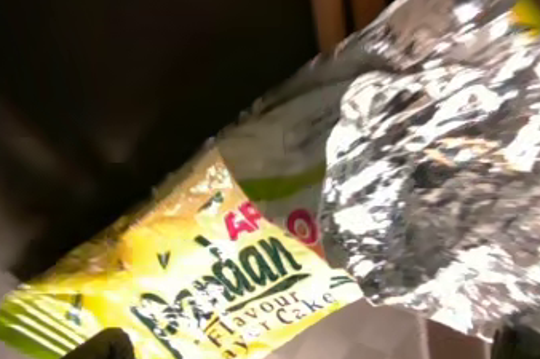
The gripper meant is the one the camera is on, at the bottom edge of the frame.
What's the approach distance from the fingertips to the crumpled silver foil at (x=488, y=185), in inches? 0.9 inches or so.
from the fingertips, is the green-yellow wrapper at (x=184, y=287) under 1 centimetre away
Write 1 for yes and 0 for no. 0
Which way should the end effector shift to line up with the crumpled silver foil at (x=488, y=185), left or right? Hmm, right.
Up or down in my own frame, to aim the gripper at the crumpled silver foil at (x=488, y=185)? Move up.
